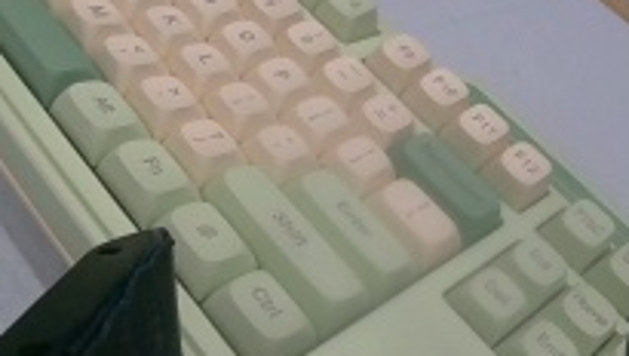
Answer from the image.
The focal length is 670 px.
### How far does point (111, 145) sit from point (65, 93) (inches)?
About 0.8 inches

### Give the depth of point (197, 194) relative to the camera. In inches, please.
About 6.8 inches

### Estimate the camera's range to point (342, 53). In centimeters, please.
About 22.7 centimeters

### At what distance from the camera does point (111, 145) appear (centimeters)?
About 17.4 centimeters

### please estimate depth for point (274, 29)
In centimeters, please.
About 22.6 centimeters

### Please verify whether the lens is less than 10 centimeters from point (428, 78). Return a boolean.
False

